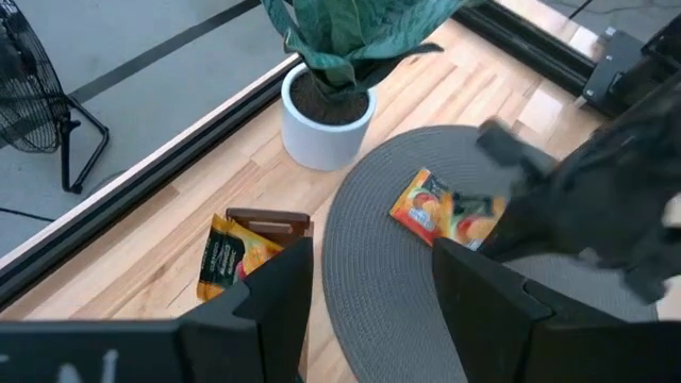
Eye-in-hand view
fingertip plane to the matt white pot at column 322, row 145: 24.6 cm
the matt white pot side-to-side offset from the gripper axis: Left by 3.1 cm
